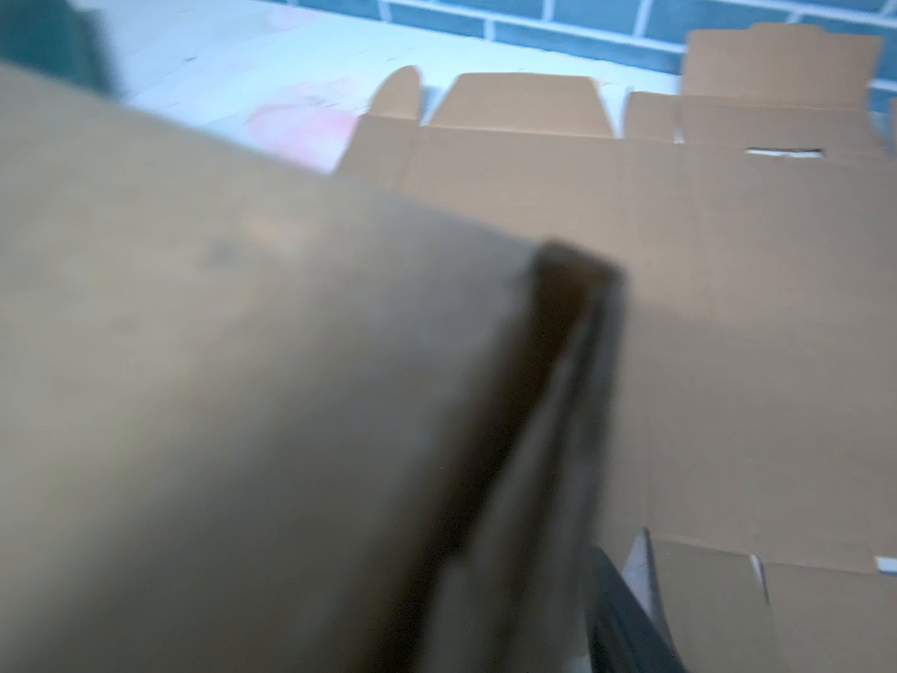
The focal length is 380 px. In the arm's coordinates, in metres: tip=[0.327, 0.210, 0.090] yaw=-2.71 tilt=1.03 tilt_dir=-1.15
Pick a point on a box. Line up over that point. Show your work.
Box: at (824, 419)
Going straight down, the gripper lands at: (497, 585)
Error right in the picture ≈ 0.170 m
Error up in the picture ≈ 0.067 m
Picture right, in the arm's axes = (cos(yaw), sin(yaw)) = (cos(-2.71), sin(-2.71)) = (-0.908, -0.418)
Picture up, in the arm's axes = (-sin(yaw), cos(yaw)) = (0.418, -0.908)
Move = error right × picture right + error up × picture up = 0.170 × (-0.908, -0.418) + 0.067 × (0.418, -0.908) = (-0.126, -0.132) m
Goal = tip + move = (0.327, 0.210) + (-0.126, -0.132) = (0.201, 0.078) m
Length of the move = √((-0.126)² + (-0.132)²) = 0.182 m
Lined up before the move (within 0.02 m)? 0.182 ≥ 0.02, so no
